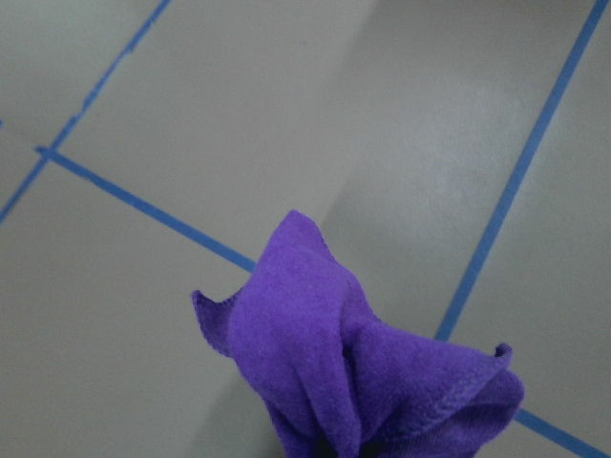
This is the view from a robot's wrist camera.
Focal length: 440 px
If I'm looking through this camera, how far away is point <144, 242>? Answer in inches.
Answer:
15.5 inches
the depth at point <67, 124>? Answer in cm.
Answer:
44.5 centimetres
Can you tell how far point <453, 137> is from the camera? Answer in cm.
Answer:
38.7 centimetres
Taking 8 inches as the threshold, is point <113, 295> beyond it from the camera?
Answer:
Yes
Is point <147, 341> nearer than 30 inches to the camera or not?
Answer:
Yes
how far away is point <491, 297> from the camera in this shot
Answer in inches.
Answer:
13.5 inches
